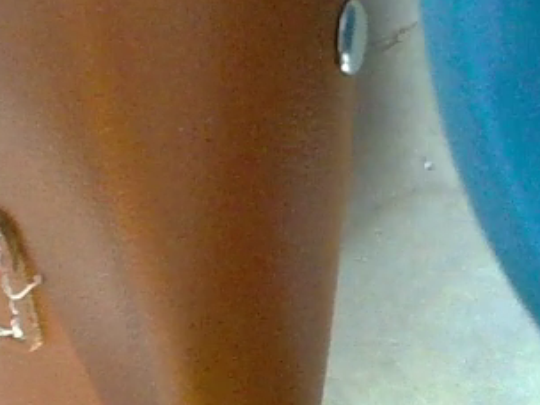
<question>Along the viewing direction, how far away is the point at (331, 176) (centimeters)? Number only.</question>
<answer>7.3</answer>
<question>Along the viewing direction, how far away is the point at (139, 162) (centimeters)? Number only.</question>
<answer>7.1</answer>
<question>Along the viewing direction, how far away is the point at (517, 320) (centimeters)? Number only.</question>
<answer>8.3</answer>
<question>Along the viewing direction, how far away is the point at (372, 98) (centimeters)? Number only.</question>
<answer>8.6</answer>
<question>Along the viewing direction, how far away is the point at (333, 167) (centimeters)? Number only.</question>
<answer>7.3</answer>
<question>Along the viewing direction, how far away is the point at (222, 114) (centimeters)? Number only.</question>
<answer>6.7</answer>
